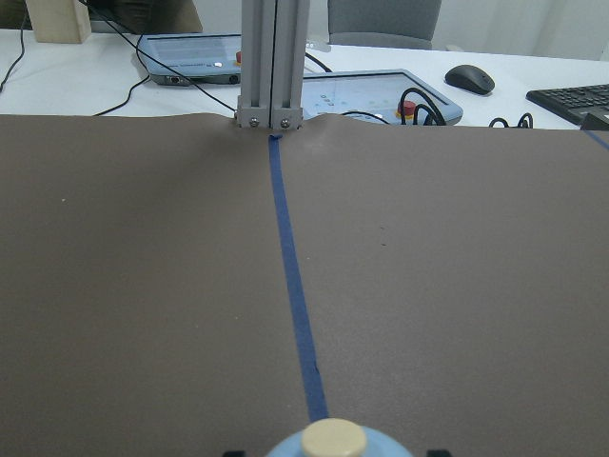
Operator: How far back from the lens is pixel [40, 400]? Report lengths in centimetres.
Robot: around 21.9 cm
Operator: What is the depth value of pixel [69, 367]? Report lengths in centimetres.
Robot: around 23.5 cm
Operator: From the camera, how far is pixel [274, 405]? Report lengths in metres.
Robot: around 0.229 m
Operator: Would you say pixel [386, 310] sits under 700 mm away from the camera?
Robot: yes
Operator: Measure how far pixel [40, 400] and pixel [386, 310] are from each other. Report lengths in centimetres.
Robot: around 20.0 cm
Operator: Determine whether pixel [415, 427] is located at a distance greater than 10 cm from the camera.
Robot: yes
